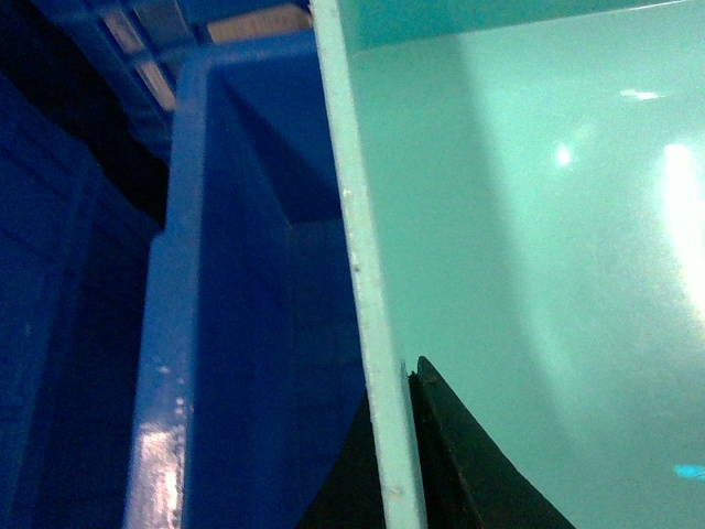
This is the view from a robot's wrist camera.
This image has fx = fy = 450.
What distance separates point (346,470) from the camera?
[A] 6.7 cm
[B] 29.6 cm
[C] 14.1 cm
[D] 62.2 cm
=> [A]
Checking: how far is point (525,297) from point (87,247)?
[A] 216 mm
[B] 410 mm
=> [B]
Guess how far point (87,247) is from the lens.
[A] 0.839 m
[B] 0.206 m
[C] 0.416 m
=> [C]
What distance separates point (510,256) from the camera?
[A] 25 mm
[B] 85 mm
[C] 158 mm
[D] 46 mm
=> [C]
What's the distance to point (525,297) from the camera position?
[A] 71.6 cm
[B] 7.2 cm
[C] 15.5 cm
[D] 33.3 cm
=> [C]
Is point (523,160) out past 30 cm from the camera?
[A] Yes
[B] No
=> [B]
